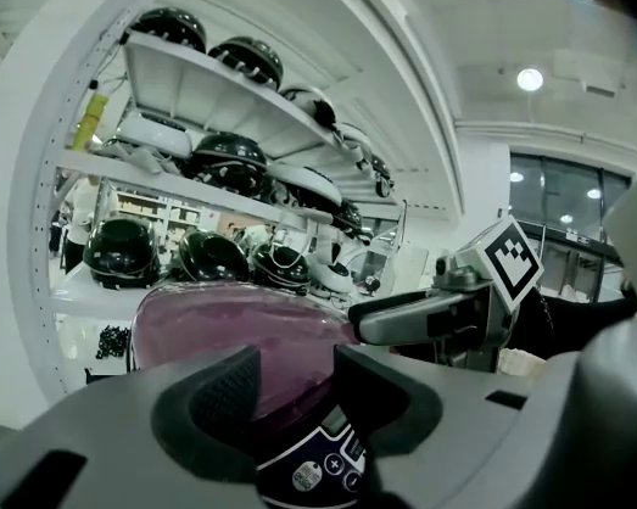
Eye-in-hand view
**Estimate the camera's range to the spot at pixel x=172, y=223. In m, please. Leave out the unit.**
3.82

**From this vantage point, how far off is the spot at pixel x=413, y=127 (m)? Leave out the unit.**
1.46

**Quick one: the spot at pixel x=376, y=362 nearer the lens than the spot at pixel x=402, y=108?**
yes

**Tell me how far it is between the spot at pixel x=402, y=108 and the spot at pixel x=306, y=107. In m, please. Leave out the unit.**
1.16

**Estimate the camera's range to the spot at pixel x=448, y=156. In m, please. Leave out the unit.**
2.04

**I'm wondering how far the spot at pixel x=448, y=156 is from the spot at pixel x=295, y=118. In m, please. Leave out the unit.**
2.41

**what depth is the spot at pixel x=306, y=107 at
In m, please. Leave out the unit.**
0.65

